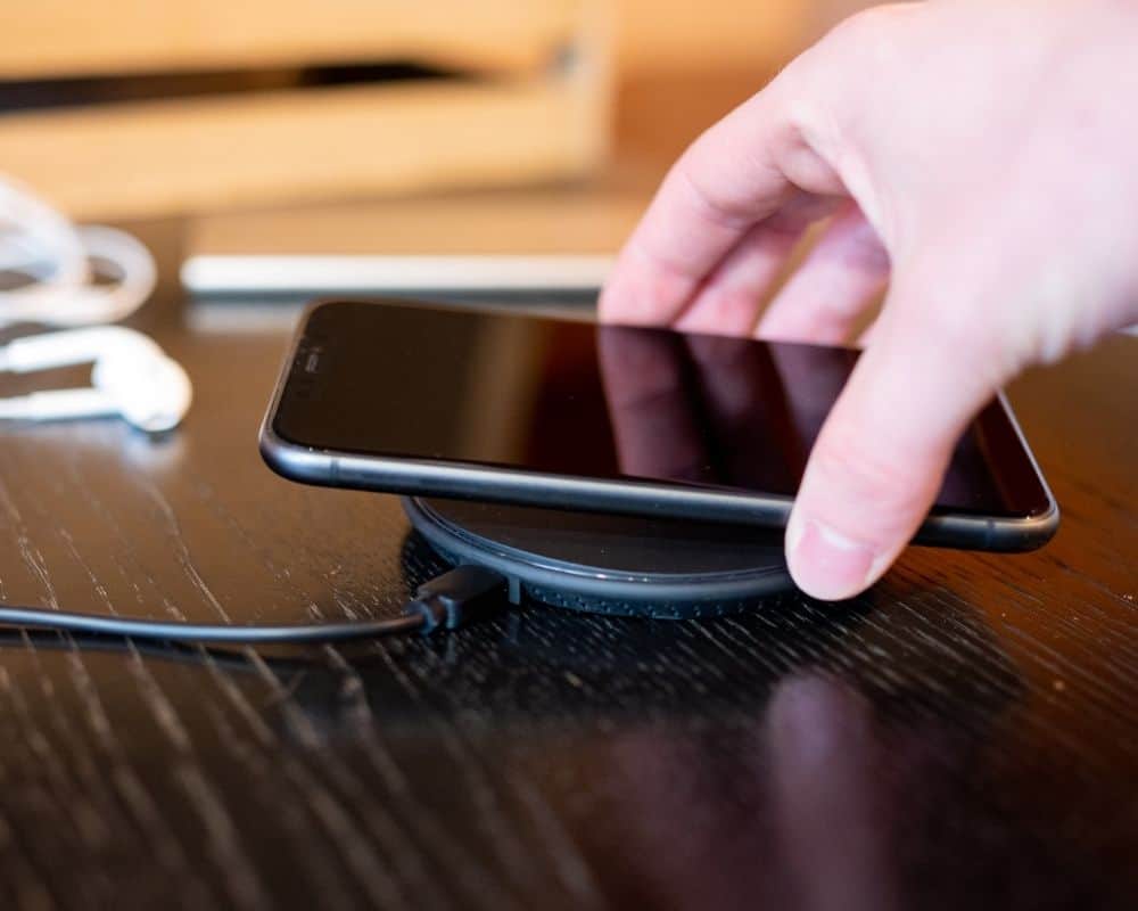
Input: the cable plug near (459, 598), width
Answer in a sentence.
Output: In reality, the cable plug near (459, 598) is 0.4 inches wide.
Input: Can you estimate how long the black smartphone near (602, 420) is? Answer in a sentence.
Output: Along its longest axis, the black smartphone near (602, 420) measures 5.8 inches.
Input: In this picture, how far from the camera is the black smartphone near (602, 420)? Answer in a sentence.
Output: The camera sees the black smartphone near (602, 420) at a depth of 14.6 inches.
